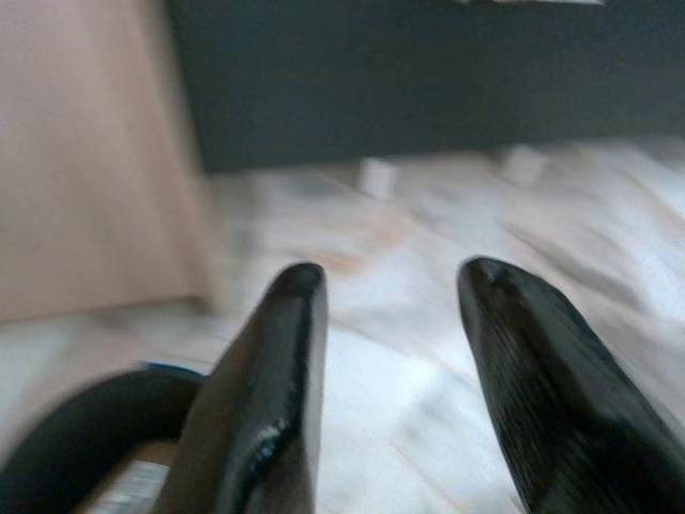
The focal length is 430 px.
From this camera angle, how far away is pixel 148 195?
1.773 feet

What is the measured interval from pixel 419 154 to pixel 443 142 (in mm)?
50

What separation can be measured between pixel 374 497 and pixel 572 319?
2.462 feet

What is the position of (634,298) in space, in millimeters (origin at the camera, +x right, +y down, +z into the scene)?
(657, 98, 973)

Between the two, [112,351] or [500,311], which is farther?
[112,351]

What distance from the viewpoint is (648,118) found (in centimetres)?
82.8

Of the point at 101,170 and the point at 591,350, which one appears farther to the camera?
the point at 101,170

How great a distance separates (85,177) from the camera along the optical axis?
1.644 feet

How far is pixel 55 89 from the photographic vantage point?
40.7 centimetres

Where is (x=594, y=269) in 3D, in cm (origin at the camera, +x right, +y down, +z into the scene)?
(58.7, 3.5, 100.7)

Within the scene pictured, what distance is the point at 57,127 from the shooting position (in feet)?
1.452

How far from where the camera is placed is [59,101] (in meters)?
0.418

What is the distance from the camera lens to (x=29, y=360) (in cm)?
80.3

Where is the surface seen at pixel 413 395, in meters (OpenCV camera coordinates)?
(0.133, 0.264, 0.810)

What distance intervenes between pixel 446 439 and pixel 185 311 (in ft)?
1.814

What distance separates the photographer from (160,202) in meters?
0.557

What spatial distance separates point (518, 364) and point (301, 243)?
0.893 m

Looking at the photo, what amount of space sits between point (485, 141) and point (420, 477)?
61.3 cm

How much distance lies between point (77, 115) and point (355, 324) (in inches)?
23.44

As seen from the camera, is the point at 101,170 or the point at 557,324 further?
the point at 101,170

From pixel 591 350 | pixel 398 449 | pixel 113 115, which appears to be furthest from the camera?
pixel 398 449

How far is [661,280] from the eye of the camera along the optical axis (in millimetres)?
1014

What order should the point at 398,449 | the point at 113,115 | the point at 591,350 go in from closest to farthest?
the point at 591,350, the point at 113,115, the point at 398,449
